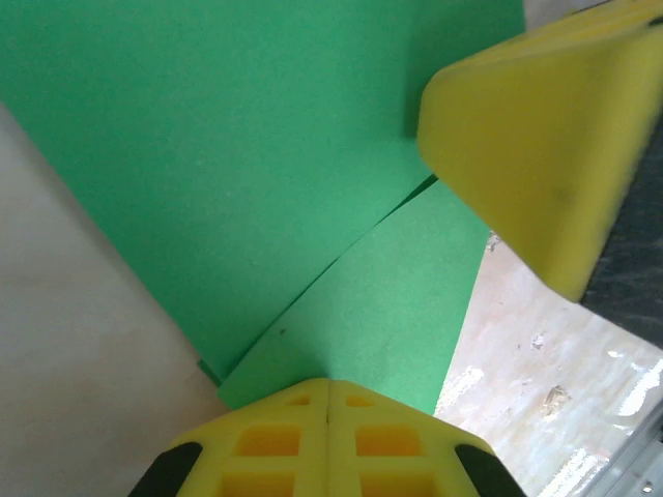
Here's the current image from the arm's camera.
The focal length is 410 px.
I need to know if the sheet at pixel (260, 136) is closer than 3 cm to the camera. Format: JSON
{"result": false}
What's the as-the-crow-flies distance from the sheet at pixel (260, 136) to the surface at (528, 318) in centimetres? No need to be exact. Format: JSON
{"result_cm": 11}
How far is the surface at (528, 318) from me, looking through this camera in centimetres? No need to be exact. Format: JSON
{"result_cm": 13}
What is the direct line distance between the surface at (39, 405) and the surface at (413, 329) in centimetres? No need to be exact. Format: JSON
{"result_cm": 8}
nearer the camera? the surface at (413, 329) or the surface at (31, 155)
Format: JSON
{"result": "surface at (31, 155)"}
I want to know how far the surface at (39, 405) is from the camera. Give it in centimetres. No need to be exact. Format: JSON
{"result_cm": 6}
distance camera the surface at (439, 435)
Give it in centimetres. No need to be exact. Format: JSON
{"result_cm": 7}
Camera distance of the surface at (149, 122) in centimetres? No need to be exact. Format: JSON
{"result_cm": 6}
